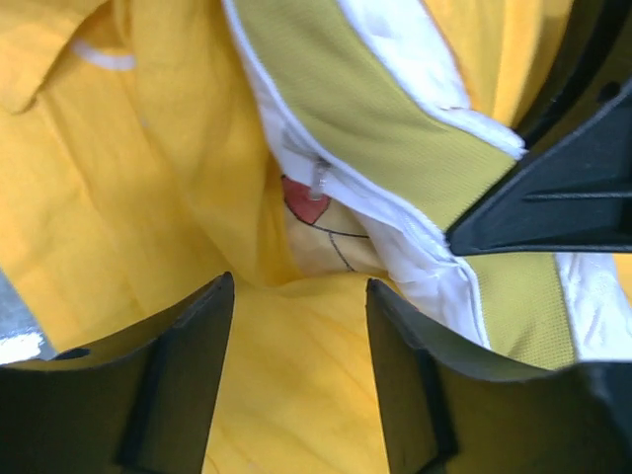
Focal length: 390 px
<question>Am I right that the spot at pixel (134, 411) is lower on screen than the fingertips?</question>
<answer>Yes.</answer>
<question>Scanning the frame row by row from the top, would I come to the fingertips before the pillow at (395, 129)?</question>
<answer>No.</answer>
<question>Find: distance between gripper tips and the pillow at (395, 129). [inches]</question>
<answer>2.6 inches.</answer>
